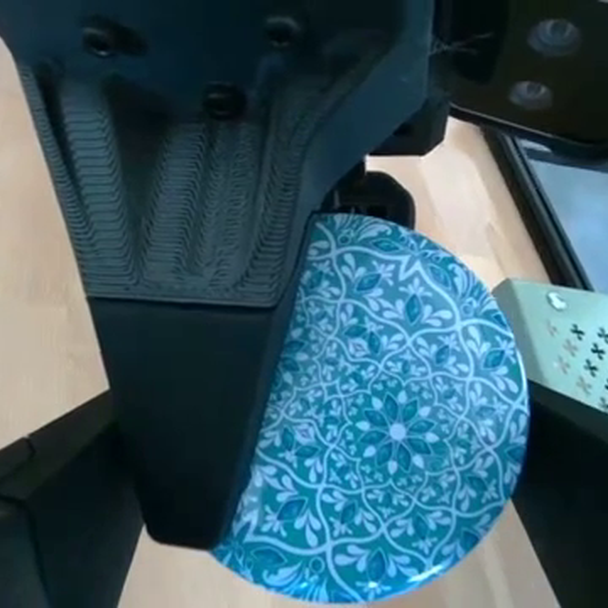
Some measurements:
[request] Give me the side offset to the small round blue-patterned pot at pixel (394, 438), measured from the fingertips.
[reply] Right 7 mm.
